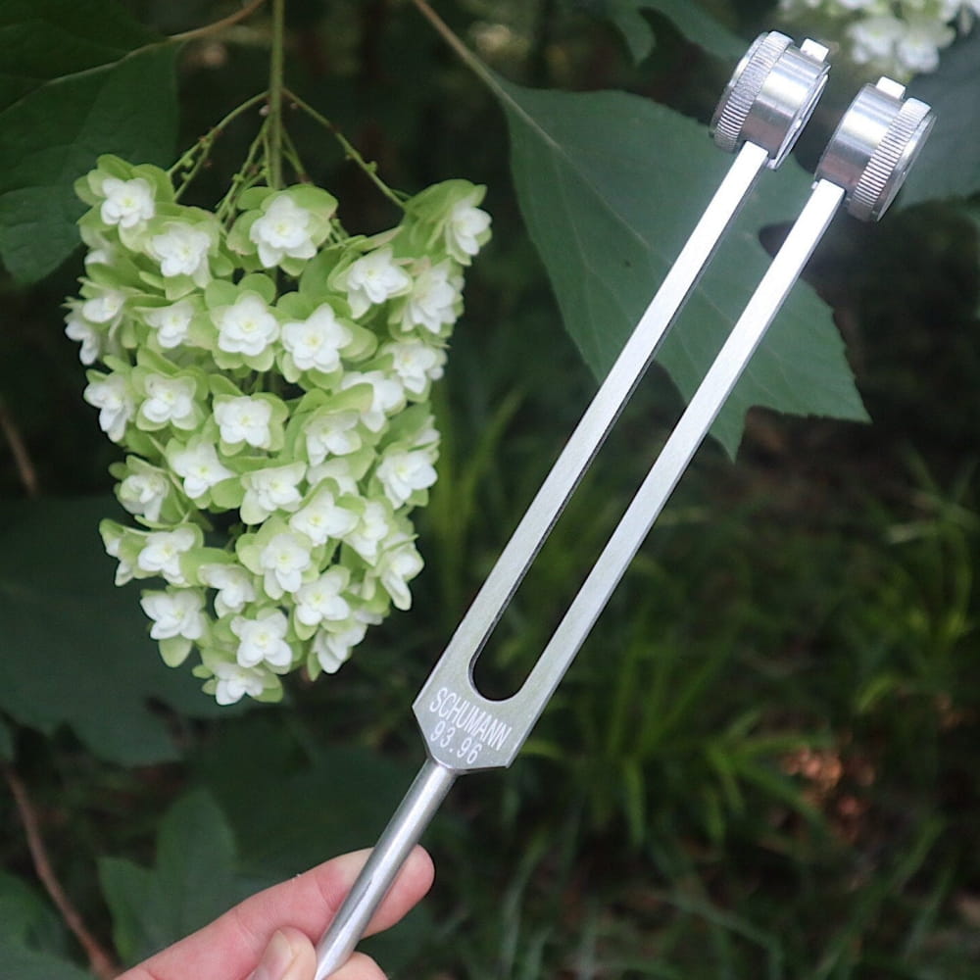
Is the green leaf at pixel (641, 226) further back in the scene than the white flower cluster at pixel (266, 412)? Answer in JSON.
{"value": true}
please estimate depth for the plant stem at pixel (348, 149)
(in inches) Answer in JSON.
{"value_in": 14.7}
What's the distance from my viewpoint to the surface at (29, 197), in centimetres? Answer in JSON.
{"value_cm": 39.3}
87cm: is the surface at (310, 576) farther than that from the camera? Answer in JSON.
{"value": false}
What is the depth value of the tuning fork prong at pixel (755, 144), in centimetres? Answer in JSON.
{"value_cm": 35.3}
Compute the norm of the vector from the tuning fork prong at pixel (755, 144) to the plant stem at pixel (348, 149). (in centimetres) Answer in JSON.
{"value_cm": 8.9}
